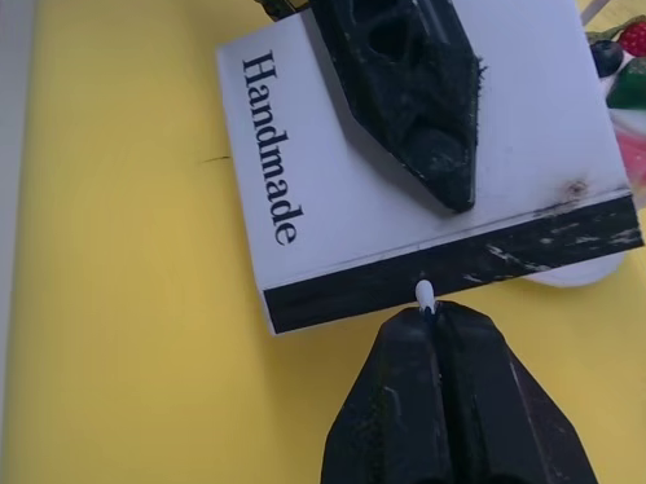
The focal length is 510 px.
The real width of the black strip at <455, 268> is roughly 1.1 centimetres.
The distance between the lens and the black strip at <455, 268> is 10.9 centimetres.
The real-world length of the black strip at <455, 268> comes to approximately 8.2 centimetres.
